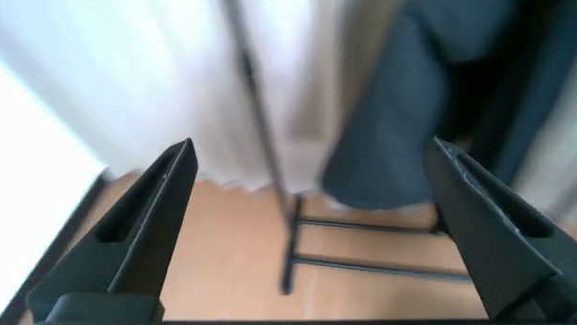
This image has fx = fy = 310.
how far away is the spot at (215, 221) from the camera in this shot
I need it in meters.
1.305 meters.
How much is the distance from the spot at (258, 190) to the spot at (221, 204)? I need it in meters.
0.171 meters.
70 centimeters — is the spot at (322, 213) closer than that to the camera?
Nope.
